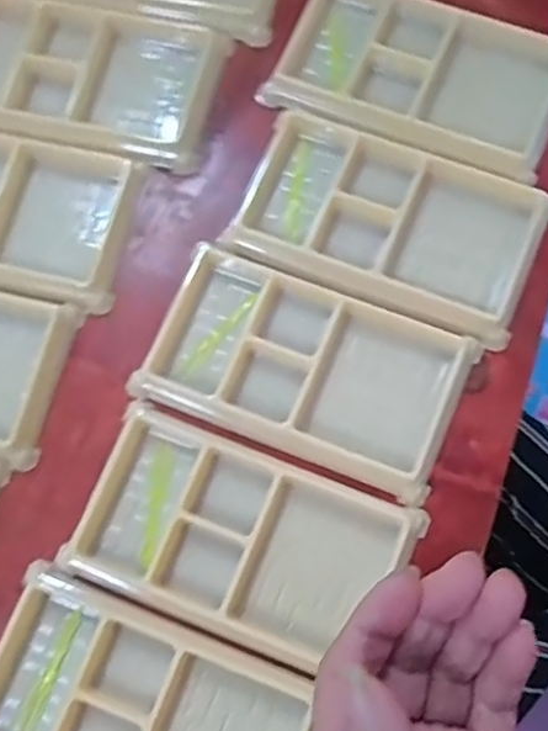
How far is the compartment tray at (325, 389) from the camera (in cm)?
30.9
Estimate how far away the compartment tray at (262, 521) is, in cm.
29.4
